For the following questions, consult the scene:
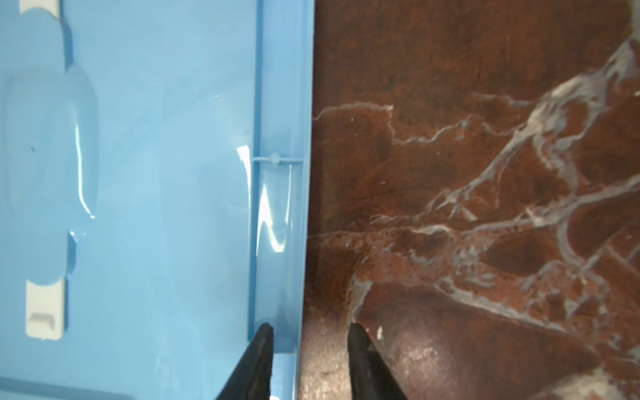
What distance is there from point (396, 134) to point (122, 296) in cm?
13.9

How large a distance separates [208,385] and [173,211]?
75 mm

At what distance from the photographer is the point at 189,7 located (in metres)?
0.10

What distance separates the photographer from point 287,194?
9.7cm

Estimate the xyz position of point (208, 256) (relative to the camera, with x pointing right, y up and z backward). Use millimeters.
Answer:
(-49, -23, -99)

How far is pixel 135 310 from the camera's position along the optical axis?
102 mm

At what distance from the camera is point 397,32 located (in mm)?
99

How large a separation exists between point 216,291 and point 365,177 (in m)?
0.08

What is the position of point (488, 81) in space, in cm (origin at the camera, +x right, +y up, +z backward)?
(6.8, 4.5, -9.9)

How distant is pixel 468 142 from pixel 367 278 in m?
0.07

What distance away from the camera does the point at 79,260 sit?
10.1 centimetres

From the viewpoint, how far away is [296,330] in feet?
0.33

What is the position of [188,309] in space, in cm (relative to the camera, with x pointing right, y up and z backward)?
(-5.8, -4.5, -10.1)

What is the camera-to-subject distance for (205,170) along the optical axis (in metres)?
0.10

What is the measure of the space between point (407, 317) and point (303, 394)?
0.187 feet

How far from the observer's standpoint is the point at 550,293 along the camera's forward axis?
0.335 ft

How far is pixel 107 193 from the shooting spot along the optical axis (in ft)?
0.33

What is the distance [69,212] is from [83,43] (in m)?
0.07
